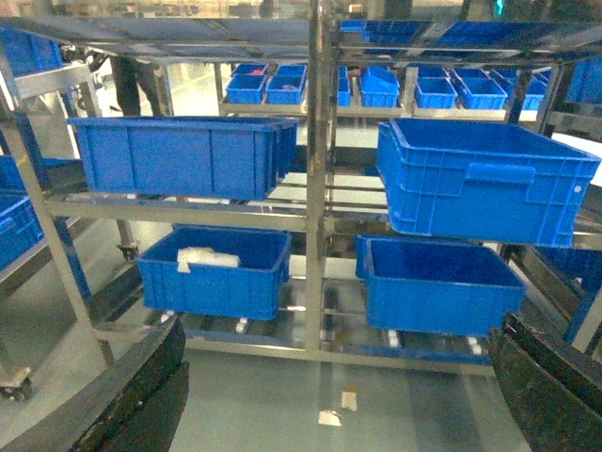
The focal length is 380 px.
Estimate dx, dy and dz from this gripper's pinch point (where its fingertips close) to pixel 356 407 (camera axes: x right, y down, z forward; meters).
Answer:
(0.136, 0.514, 1.097)

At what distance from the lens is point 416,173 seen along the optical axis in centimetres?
66.2

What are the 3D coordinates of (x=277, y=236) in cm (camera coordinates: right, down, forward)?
(-12.1, 0.1, 136.5)

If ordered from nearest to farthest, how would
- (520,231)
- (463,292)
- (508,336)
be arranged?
(508,336), (520,231), (463,292)

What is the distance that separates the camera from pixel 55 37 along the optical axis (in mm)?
905

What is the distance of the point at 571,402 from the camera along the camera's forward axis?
73 millimetres

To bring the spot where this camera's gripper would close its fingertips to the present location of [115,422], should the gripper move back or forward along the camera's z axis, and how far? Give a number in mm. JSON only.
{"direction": "back", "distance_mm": 26}

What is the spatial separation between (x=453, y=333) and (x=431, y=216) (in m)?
0.561

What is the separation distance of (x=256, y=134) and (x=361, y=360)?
650 millimetres

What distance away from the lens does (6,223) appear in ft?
3.719

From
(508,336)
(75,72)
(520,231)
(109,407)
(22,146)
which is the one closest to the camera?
(109,407)

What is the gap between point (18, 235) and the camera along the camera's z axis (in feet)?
3.885

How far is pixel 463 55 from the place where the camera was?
1009mm

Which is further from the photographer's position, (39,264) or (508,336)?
(39,264)

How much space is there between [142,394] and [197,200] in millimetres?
862

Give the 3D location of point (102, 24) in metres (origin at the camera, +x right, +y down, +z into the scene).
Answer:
(-0.425, -0.432, 0.771)

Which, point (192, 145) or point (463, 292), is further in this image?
point (463, 292)

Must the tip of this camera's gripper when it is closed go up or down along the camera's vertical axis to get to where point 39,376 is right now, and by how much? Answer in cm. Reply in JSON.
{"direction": "down", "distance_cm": 44.9}

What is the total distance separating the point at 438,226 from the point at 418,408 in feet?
2.480

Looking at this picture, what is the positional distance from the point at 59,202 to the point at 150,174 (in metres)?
0.223

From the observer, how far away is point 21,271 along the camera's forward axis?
1.162m

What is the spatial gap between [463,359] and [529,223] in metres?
0.500

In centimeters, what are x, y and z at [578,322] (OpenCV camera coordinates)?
(64.2, 20.7, 91.6)

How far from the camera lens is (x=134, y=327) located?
1106mm

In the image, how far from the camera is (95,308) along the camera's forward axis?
1.104m

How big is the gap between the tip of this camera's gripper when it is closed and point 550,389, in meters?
0.047

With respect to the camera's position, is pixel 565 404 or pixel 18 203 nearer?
pixel 565 404
